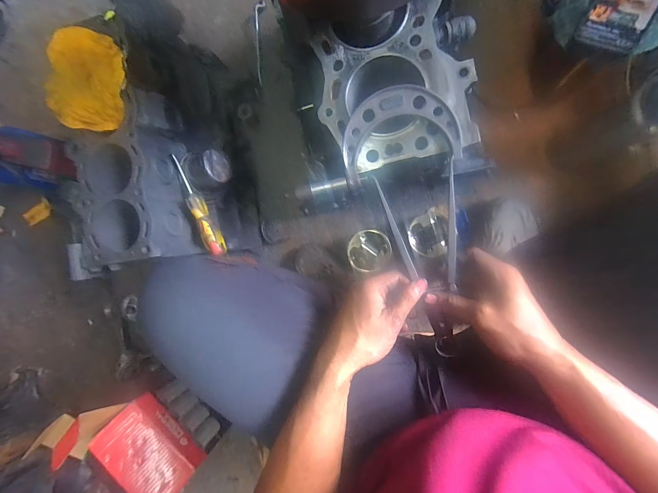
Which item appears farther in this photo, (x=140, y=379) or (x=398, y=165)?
(x=140, y=379)

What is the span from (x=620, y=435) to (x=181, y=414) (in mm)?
740

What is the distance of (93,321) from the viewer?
0.819m

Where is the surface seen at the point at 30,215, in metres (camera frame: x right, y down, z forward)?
(-0.813, -0.084, 0.791)

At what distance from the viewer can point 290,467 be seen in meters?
0.272

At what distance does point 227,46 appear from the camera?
2.299 feet

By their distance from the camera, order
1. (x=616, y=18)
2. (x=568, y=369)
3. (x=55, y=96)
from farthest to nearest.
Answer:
(x=55, y=96), (x=616, y=18), (x=568, y=369)

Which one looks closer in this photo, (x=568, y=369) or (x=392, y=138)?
(x=568, y=369)

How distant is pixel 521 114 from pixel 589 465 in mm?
611

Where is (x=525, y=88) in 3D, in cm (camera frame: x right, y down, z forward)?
(41.2, -33.2, 60.9)

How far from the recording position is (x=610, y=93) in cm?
54.4

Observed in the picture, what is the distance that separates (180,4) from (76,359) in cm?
100.0

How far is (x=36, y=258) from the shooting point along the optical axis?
79.0 cm

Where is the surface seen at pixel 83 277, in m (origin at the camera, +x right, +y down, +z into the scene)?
(-0.414, 0.052, 0.490)

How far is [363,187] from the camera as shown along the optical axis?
64.9cm

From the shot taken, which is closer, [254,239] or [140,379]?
[254,239]

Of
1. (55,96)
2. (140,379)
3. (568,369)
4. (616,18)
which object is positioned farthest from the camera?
(140,379)

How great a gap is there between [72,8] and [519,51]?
3.665ft

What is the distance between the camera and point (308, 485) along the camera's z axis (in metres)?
0.270

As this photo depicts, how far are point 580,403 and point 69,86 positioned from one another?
0.790 m

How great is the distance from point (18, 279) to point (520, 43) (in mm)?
1453

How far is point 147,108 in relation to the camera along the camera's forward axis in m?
0.476

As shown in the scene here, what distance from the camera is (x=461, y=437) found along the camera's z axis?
25.8 cm
